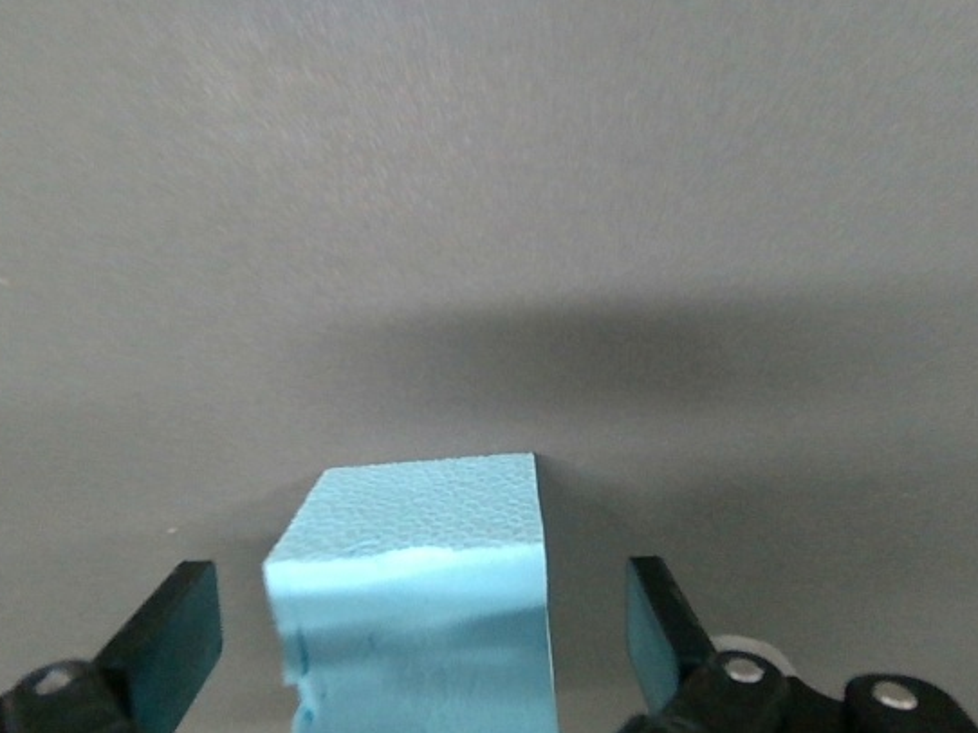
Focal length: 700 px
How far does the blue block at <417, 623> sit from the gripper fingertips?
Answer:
3.4 centimetres
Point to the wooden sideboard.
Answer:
I don't see any wooden sideboard in this image.
